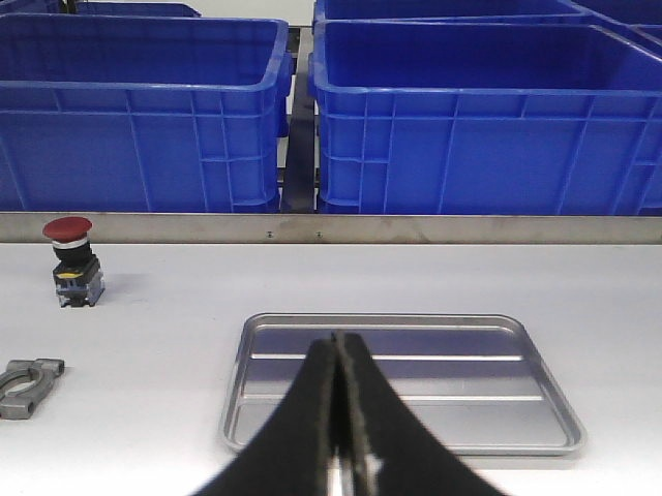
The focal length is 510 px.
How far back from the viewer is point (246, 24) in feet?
2.500

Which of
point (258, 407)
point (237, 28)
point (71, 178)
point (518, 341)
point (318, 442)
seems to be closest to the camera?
point (318, 442)

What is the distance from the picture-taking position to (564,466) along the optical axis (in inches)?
12.51

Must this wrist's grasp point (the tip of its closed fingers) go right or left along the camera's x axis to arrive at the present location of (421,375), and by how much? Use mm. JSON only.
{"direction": "right", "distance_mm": 68}

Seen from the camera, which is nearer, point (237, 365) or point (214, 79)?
point (237, 365)

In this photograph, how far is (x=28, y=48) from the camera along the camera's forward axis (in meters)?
0.771

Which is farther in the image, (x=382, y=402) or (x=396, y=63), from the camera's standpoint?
(x=396, y=63)

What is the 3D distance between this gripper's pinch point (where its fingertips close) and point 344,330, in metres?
0.327

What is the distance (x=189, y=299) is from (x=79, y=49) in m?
0.511

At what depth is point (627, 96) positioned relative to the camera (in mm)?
501

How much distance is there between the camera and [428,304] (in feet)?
1.574

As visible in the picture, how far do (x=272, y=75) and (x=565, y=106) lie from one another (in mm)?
299

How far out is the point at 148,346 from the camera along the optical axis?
41.9cm

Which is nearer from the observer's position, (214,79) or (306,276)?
(306,276)

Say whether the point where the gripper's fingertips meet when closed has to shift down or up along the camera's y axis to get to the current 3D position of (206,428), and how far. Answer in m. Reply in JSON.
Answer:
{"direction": "down", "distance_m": 0.097}

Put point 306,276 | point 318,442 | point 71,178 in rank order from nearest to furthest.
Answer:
point 318,442
point 306,276
point 71,178

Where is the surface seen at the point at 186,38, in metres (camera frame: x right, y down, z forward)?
(-0.212, -0.297, 0.770)

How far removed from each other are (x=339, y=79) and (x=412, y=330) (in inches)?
19.46

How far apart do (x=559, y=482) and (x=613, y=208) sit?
378mm

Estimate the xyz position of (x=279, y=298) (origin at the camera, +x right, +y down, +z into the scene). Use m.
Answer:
(-0.046, 0.059, 0.486)

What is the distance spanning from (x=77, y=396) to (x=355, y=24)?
630 millimetres

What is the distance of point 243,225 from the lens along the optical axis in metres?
0.587

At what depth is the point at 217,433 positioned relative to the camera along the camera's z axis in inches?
13.31

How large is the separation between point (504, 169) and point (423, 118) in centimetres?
11.2

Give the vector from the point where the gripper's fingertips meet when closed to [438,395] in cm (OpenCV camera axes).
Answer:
(7.6, 8.3, 25.2)

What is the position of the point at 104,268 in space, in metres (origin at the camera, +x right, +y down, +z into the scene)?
(-0.233, 0.033, 0.535)

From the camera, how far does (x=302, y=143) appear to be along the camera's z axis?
0.758m
